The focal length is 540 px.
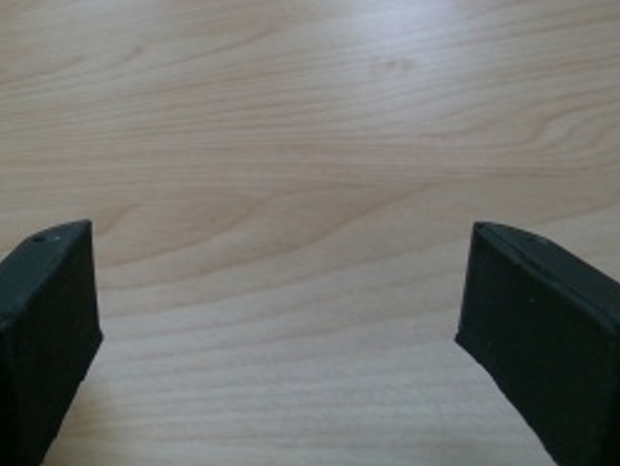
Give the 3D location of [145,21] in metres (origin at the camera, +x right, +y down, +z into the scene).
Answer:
(-0.085, -0.110, 0.268)

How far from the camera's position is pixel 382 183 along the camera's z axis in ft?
0.643

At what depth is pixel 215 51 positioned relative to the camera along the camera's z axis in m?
0.247

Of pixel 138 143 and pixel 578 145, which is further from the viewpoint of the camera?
pixel 138 143

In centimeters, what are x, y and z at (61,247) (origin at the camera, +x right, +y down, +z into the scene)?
(-3.9, 0.2, 8.0)

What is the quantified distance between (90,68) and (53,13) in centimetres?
6.5

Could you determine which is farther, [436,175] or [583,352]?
[436,175]

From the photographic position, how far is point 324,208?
0.633 ft

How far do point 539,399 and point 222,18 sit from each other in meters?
0.231

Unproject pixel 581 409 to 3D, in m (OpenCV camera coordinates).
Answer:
(0.035, 0.023, 0.075)

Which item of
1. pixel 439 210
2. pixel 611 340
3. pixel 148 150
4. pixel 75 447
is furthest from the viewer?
pixel 148 150

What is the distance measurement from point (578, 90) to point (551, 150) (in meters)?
0.030

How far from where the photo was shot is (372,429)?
0.500 feet

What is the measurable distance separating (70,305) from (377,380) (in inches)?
4.00

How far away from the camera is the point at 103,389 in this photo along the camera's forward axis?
0.166 meters

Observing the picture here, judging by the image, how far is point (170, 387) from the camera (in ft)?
0.539

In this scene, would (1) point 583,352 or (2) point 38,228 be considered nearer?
(1) point 583,352

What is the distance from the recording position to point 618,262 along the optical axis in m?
0.171

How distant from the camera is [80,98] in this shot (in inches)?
9.54

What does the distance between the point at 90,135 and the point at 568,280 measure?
0.205 meters

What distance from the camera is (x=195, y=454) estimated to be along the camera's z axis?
0.153m

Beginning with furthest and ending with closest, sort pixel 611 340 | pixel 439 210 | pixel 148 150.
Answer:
pixel 148 150 > pixel 439 210 > pixel 611 340

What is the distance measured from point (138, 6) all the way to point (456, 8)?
16.0cm
